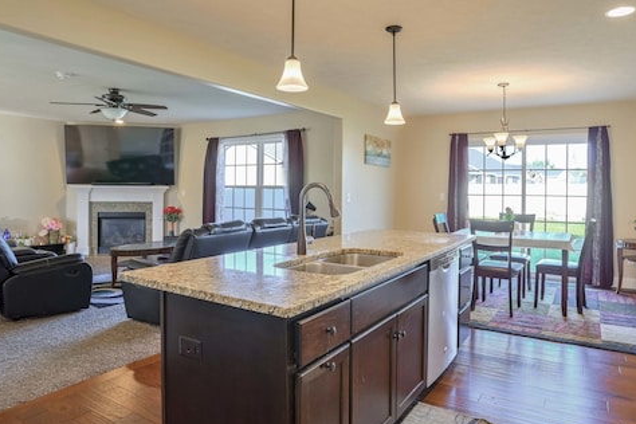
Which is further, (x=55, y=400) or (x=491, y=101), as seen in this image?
(x=491, y=101)

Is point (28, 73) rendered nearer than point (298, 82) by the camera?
No

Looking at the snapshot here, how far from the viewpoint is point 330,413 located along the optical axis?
175cm

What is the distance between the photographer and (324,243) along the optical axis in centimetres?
304

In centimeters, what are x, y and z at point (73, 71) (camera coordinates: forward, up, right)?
(474, 150, -259)

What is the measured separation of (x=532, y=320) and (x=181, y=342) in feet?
11.8

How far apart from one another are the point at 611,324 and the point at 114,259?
5.44 m

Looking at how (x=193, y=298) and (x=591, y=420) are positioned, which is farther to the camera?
(x=591, y=420)

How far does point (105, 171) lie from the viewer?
807 centimetres

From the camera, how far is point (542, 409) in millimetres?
2566

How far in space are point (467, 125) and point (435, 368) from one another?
4.67 metres

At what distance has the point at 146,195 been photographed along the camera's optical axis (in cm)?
841

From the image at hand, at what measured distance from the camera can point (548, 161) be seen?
610 cm

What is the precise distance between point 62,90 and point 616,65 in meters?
6.34

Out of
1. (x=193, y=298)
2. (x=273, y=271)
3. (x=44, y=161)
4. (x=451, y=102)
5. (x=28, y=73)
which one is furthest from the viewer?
(x=44, y=161)

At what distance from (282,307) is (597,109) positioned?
19.5 ft

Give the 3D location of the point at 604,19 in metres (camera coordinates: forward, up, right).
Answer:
(2.87, 1.36, 2.03)

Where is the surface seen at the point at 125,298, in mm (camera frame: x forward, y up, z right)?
(4359, -821, -1834)

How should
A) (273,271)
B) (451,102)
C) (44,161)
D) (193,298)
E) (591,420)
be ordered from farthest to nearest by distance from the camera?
(44,161) → (451,102) → (591,420) → (273,271) → (193,298)

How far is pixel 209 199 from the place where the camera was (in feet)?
26.0

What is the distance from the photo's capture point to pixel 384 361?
84.6 inches

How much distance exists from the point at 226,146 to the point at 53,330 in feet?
14.8

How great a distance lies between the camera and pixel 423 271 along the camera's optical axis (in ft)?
8.46
